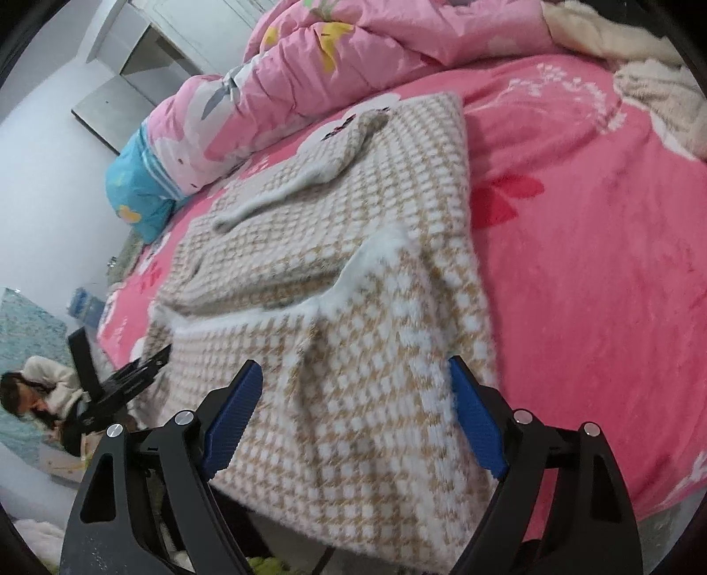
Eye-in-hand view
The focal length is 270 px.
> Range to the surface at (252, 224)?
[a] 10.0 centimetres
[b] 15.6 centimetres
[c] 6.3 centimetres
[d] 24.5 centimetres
[d]
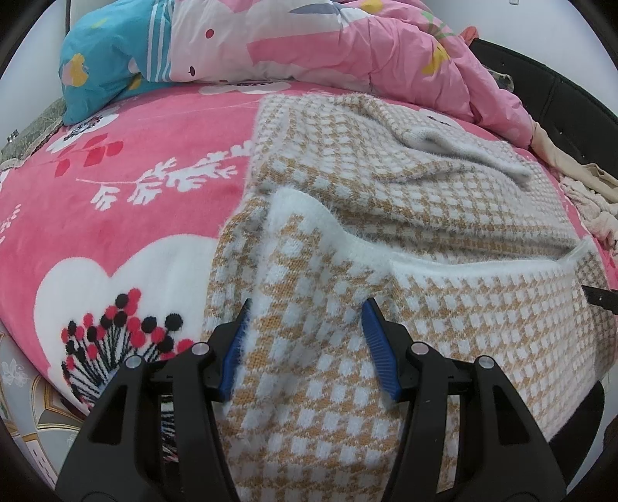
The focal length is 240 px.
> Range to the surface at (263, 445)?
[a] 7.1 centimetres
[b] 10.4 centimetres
[a]
